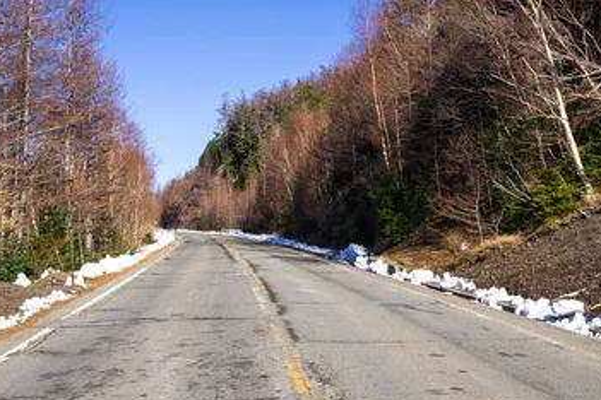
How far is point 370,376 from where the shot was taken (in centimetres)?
794

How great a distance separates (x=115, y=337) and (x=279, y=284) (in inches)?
345

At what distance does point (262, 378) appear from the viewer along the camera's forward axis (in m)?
7.88

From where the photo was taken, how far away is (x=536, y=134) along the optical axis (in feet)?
78.9

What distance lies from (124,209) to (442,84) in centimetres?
1670

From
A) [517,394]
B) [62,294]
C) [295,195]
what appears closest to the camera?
[517,394]

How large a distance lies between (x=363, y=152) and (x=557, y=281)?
33.3 metres

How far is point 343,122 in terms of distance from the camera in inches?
1949

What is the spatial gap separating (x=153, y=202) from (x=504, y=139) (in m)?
45.0

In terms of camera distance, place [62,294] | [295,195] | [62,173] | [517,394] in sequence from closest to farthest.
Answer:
[517,394] < [62,294] < [62,173] < [295,195]

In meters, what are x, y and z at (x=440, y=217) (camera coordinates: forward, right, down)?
(30.60, 5.79, 0.73)

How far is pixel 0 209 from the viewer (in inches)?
708

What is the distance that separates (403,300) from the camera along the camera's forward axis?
16.0 metres

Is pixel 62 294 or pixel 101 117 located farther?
pixel 101 117

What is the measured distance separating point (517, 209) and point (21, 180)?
14.9m

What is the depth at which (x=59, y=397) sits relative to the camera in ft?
24.0

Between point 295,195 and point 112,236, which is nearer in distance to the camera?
point 112,236

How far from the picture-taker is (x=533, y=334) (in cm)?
1099

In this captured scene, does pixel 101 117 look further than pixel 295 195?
No

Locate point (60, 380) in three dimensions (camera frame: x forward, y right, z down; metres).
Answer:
(8.11, -2.54, 1.91)

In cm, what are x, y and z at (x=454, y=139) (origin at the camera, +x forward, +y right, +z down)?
(3127, 652, -257)

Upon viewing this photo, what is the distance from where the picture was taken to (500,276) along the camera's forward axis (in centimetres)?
1891

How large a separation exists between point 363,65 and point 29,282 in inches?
981
